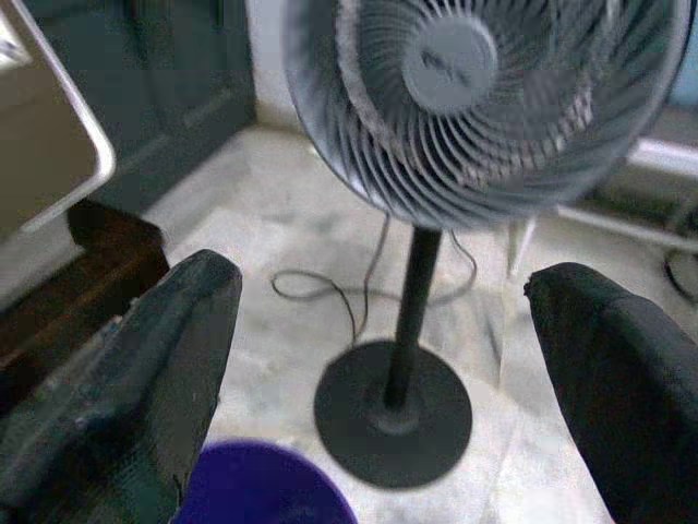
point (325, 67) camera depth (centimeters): 34.2
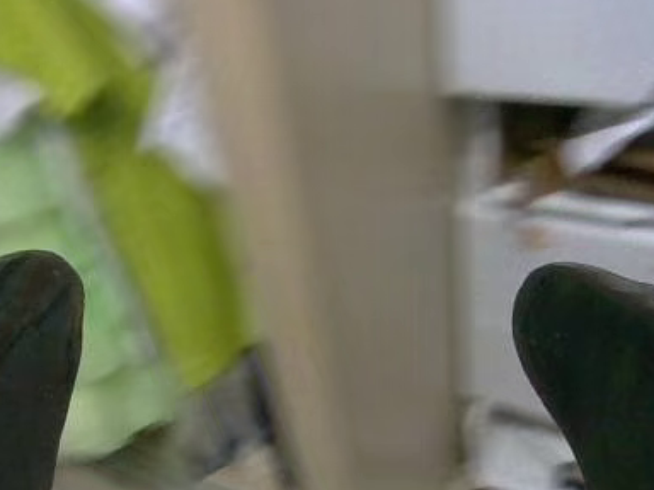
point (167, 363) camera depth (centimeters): 72.5
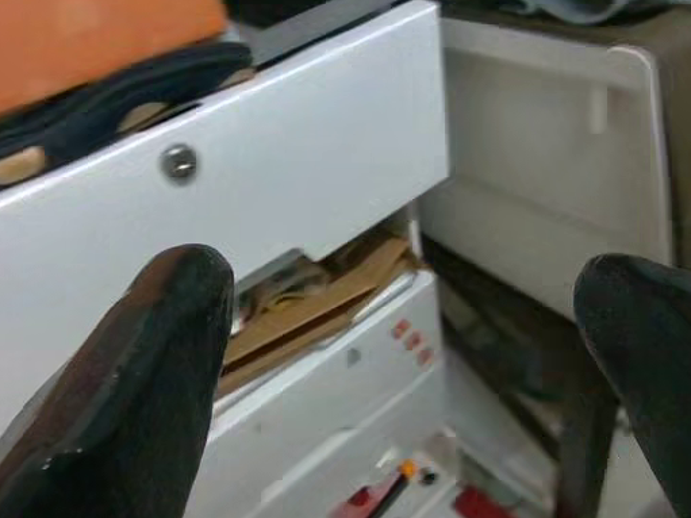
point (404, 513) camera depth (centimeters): 81.3
